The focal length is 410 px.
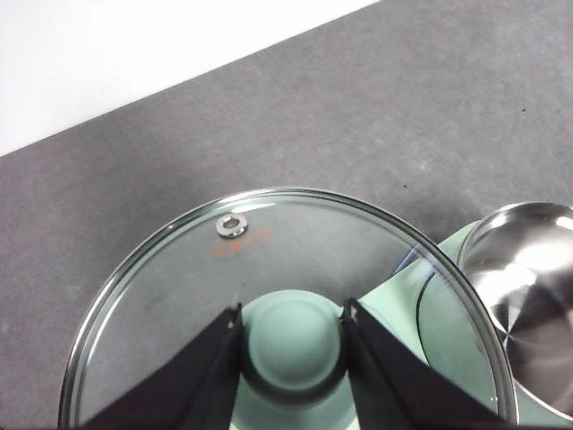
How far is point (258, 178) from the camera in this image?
478 millimetres

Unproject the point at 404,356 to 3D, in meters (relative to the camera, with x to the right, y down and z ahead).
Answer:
(0.025, 0.030, 0.086)

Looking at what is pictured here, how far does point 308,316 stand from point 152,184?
1.287 feet

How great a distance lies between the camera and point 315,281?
0.385 metres

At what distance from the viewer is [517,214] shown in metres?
0.303

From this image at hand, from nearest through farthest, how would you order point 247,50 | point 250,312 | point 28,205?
1. point 250,312
2. point 28,205
3. point 247,50

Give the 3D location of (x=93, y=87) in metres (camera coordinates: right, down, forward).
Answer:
(-0.221, -0.146, 0.475)

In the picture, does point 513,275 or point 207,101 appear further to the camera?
point 207,101

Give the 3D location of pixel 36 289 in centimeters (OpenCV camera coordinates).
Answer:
(-24.0, 7.2, 40.0)

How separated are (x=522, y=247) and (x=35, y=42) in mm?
483

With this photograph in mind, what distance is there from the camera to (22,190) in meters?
0.454

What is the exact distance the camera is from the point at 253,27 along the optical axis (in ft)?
1.798

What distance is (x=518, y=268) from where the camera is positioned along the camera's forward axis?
35.6 centimetres

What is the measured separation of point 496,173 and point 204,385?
505 millimetres

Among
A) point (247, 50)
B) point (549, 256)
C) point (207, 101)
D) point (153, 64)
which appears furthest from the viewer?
point (247, 50)

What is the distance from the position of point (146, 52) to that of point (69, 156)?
5.87 inches

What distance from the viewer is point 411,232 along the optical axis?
0.173 meters

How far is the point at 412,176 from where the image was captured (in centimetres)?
49.0

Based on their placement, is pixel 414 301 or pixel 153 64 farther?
pixel 153 64

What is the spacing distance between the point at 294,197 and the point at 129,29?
0.366 meters

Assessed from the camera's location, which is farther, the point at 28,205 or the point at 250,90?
the point at 250,90

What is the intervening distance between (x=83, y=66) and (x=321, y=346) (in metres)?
0.453

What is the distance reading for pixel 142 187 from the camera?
18.23 inches
